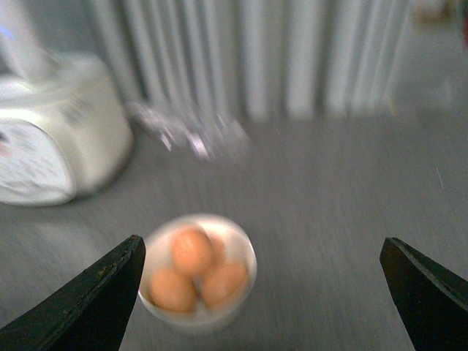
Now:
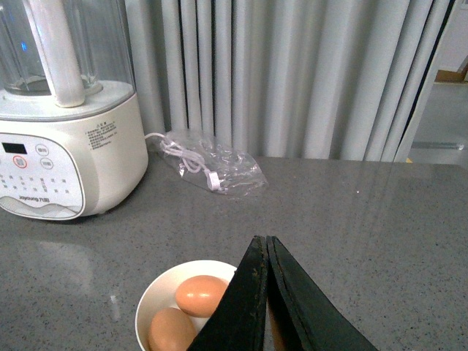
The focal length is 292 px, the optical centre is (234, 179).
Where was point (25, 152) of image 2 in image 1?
[4, 138]
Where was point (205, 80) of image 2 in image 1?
[178, 46]
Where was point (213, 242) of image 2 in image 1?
[205, 206]
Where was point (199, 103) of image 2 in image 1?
[176, 72]
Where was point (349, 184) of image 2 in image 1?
[334, 137]
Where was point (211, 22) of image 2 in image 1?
out of view
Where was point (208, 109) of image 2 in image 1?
[186, 77]
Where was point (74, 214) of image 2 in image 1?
[65, 195]
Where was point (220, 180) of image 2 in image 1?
[206, 149]
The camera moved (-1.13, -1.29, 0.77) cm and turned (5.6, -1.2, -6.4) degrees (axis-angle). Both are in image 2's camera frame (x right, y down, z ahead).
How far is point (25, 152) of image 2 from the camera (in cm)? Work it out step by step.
Match in image 1: (4, 138)
Lens distortion: small
Corrected for the turn = (4, 138) rotated by (-5.6, 1.2, 6.4) degrees = (21, 143)
Disparity in y = 143 - 152 = -9 px, too small to triangulate
Depth ≈ 36.1 cm
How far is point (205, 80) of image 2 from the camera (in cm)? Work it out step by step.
Match in image 1: (178, 46)
Lens distortion: small
Corrected for the turn = (178, 46) rotated by (-5.6, 1.2, 6.4) degrees = (199, 75)
Disparity in x = 199 - 205 = -6 px, too small to triangulate
Depth ≈ 55.0 cm
